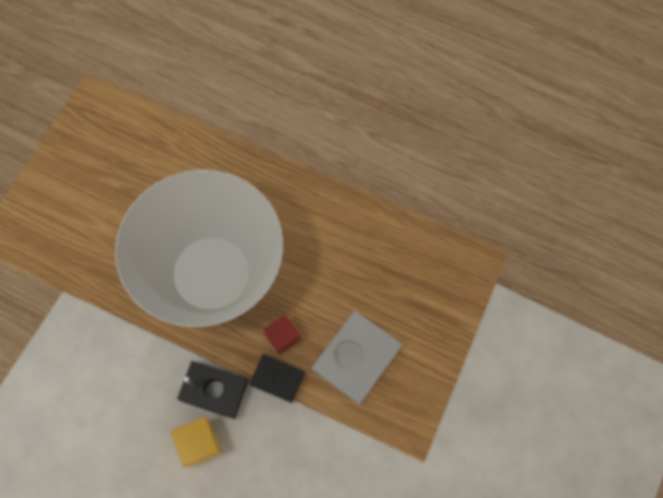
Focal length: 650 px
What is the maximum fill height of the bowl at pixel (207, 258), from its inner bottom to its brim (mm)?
Around 106 mm.
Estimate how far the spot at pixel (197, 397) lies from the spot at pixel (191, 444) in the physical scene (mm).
Around 62 mm.
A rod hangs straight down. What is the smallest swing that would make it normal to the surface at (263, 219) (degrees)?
Around 66 degrees.
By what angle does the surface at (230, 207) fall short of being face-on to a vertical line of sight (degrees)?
Around 65 degrees.
